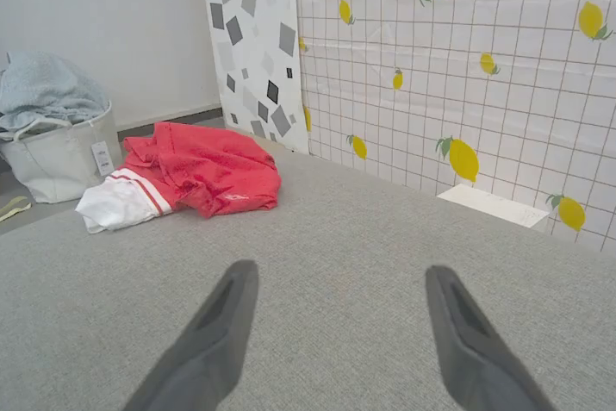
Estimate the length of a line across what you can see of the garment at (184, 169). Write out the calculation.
Physical size ≈ 20.2 cm
Edges: (103, 180), (272, 158)
Apparent size = √((272 − 103)² + (180 − 158)²) = 170 px
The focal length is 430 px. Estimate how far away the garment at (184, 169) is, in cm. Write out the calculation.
Depth = focal length × physical size ÷ apparent size = 430 × 20.2 ÷ 170 = 51.1 cm
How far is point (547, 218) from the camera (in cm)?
87.0
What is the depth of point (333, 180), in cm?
52.2
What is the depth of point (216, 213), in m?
0.440
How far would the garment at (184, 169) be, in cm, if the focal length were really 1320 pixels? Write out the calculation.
Depth = focal length × physical size ÷ apparent size = 1320 × 20.2 ÷ 170 = 156.8 cm
